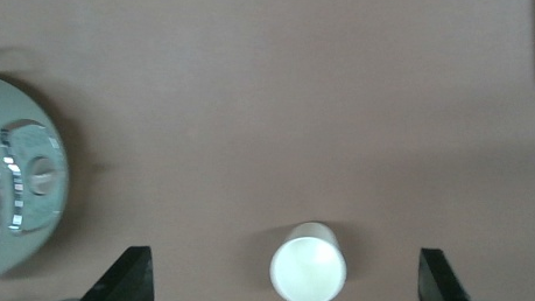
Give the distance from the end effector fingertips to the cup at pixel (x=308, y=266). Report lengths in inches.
13.2 inches in a straight line.

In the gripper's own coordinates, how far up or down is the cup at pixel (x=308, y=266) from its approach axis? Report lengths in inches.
Move 5.5 inches down.

